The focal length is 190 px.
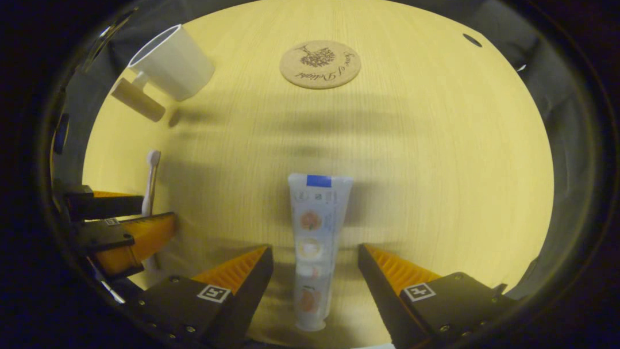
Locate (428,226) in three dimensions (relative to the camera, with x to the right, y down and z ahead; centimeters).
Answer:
(10.2, 5.3, 13.1)

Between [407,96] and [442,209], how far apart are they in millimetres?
128

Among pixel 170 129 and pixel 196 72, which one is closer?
pixel 196 72

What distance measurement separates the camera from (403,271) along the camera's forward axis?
9.1 cm

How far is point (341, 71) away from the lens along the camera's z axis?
6.32 inches

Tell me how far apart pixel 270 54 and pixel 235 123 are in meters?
0.110

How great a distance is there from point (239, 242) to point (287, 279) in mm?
55

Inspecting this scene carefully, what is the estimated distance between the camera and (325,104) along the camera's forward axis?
15.6cm

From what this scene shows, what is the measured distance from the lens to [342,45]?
0.552ft

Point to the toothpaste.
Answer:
(315, 232)

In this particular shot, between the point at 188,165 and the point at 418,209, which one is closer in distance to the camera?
the point at 418,209

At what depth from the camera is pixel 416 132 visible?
0.144m

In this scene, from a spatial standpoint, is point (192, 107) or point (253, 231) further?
point (192, 107)

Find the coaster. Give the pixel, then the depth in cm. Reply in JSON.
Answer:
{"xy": [321, 64], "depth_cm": 16.4}

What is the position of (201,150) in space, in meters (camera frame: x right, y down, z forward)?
(-0.107, -0.026, 0.160)

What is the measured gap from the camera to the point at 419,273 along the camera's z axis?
8.3 centimetres

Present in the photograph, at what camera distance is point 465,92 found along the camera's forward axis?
145mm

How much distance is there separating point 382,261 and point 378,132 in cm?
11.7

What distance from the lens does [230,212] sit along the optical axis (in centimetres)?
14.9
